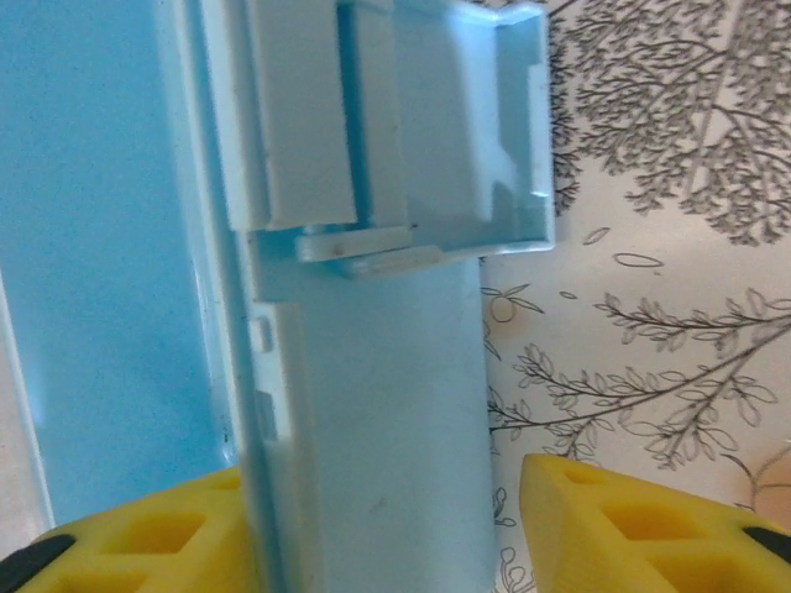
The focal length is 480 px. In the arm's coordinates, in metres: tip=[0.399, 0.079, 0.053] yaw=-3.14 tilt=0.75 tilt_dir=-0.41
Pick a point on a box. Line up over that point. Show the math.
Box: at (383, 408)
Spot straight below the gripper: (405, 479)
Error right in the picture ≈ -0.004 m
Error up in the picture ≈ 0.014 m
Picture right, in the arm's axes = (cos(yaw), sin(yaw)) = (cos(-3.14), sin(-3.14)) = (-1.000, -0.002)
Picture up, in the arm's axes = (-sin(yaw), cos(yaw)) = (0.002, -1.000)
Move = error right × picture right + error up × picture up = -0.004 × (-1.000, -0.002) + 0.014 × (0.002, -1.000) = (0.004, -0.014) m
Target = tip + move = (0.399, 0.079) + (0.004, -0.014) = (0.403, 0.065) m
Length of the move = √(0.004² + (-0.014)²) = 0.015 m
Lined up to begin with (within 0.02 m)? 0.015 < 0.02, so yes
